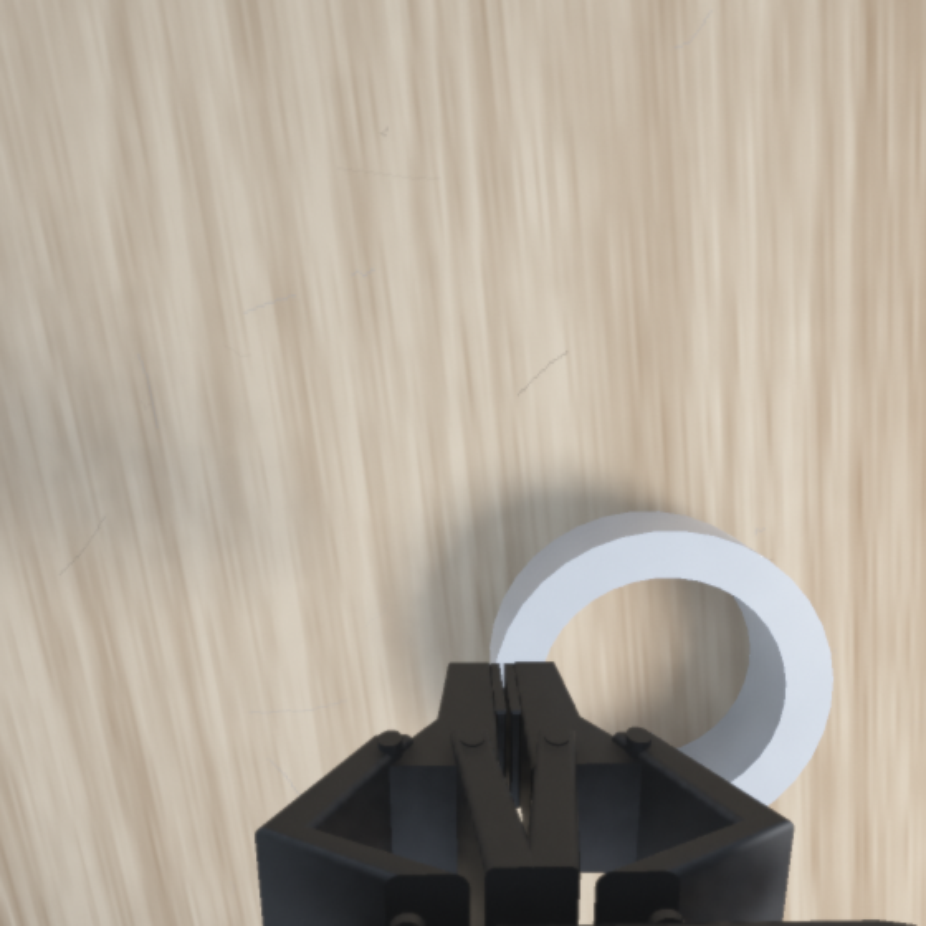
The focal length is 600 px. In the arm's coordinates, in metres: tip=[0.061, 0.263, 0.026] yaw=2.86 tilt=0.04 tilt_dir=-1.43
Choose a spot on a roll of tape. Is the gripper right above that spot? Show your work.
Roll of tape: at (685, 548)
Going straight down, the gripper lands at: (491, 601)
Offset right in the image ≈ 0.057 m
Offset up in the image ≈ 0.026 m
Image right, in the arm's axes = (cos(yaw), sin(yaw)) = (cos(2.86), sin(2.86)) = (-0.961, 0.278)
Image up, in the arm's axes = (-sin(yaw), cos(yaw)) = (-0.278, -0.961)
Move = offset right × image right + offset up × image up = 0.057 × (-0.961, 0.278) + 0.026 × (-0.278, -0.961) = (-0.062, -0.009) m
Target = tip + move = (0.061, 0.263) + (-0.062, -0.009) = (-0.001, 0.254) m
Distance to move = √((-0.062)² + (-0.009)²) = 0.063 m
Lined up (within 0.02 m)? 0.063 ≥ 0.02, so no
